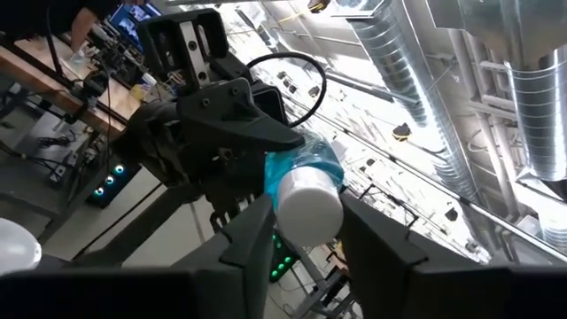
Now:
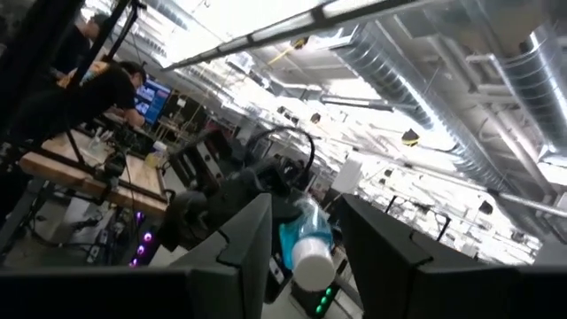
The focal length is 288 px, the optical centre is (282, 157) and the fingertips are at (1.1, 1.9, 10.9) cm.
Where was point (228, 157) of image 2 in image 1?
[220, 62]
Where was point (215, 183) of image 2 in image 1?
[196, 84]
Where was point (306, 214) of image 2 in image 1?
[309, 143]
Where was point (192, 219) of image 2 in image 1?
[158, 129]
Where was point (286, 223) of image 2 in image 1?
[278, 152]
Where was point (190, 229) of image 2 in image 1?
[153, 142]
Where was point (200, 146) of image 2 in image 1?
[186, 27]
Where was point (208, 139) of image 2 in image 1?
[199, 21]
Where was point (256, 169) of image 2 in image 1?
[251, 86]
